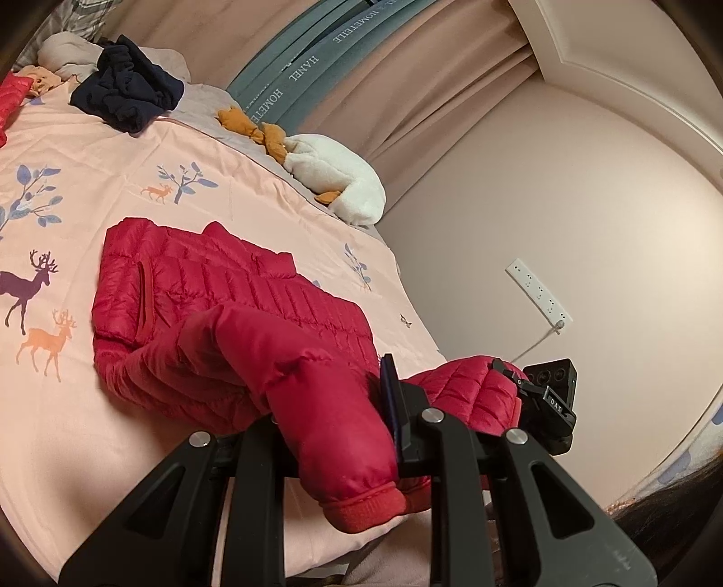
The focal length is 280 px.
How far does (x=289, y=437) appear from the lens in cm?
7.8

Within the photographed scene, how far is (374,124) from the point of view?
1.400m

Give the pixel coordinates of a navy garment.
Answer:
(127, 90)

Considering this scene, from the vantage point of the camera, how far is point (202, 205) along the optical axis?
47.1 centimetres

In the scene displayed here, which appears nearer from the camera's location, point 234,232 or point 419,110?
point 234,232

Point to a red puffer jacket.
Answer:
[217,289]

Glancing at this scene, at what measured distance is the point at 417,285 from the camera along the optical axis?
1.551 m

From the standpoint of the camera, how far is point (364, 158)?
5.070ft

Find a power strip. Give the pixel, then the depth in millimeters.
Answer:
[538,291], 1090 millimeters

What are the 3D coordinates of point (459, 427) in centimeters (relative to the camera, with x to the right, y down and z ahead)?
(3.4, 4.5, 8.0)

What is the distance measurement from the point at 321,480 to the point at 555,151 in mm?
1755

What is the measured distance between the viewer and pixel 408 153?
1602mm

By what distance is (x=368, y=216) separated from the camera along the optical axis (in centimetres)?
103.8

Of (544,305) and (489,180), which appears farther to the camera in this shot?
(489,180)

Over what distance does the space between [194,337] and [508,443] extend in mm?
135

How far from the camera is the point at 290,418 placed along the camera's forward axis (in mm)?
82

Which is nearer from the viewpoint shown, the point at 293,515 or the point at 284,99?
the point at 293,515

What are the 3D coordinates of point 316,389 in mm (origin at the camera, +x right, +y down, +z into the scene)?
(-14, 32, 86)

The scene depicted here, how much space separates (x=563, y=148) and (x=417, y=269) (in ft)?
3.836

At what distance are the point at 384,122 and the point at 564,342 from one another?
149.6 cm

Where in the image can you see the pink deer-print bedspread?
[91,434]

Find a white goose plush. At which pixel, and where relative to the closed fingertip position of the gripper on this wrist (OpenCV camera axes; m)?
(335,176), offset (-0.083, -0.452, 0.803)
